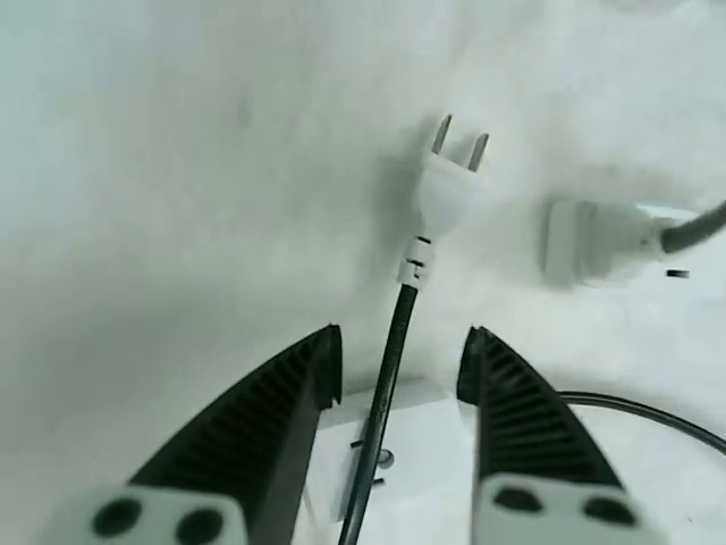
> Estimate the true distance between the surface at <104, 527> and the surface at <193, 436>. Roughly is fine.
Around 23 mm
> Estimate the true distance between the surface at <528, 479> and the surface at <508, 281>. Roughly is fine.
Around 89 mm
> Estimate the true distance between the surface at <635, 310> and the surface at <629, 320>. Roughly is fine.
Around 4 mm
